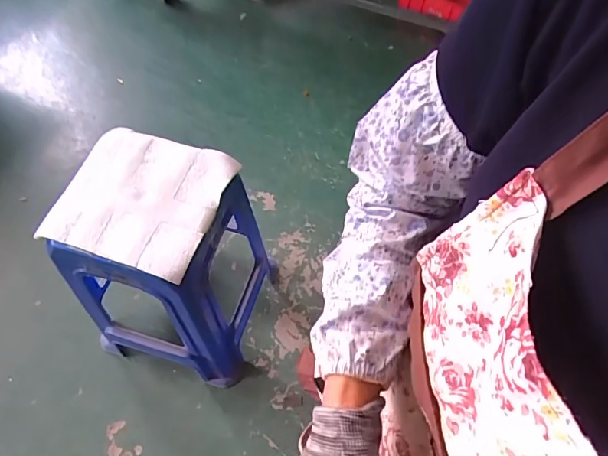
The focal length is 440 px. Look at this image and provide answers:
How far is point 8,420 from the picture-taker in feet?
3.745

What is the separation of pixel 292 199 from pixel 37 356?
904 millimetres

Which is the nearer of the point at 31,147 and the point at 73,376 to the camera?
the point at 73,376

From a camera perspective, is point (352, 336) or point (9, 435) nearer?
point (352, 336)

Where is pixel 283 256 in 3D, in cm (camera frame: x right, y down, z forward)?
(-6.7, 9.4, 145.2)

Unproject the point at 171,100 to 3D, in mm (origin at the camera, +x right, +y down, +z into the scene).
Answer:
(-523, -502, 1744)

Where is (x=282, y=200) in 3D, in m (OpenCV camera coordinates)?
(-0.074, -0.099, 1.564)

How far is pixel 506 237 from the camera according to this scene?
207 millimetres

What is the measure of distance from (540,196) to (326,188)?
143.5 cm

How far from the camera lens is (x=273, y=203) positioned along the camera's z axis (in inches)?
61.90

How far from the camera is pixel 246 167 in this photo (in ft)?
5.133

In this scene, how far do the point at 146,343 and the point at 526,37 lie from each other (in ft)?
3.498

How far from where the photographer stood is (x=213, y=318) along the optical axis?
3.243 ft

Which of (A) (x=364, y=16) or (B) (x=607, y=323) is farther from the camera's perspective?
(A) (x=364, y=16)

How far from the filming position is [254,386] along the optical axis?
1225mm

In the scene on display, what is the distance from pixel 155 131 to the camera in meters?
1.751

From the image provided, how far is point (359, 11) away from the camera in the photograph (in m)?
2.180

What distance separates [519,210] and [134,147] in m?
0.845

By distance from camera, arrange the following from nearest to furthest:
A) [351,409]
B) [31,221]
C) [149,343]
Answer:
[351,409]
[149,343]
[31,221]

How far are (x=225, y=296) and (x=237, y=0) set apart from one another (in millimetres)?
1471

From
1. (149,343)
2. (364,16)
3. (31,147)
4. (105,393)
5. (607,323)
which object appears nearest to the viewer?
(607,323)

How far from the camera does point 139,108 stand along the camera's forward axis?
5.800ft

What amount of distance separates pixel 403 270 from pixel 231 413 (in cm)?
100.3
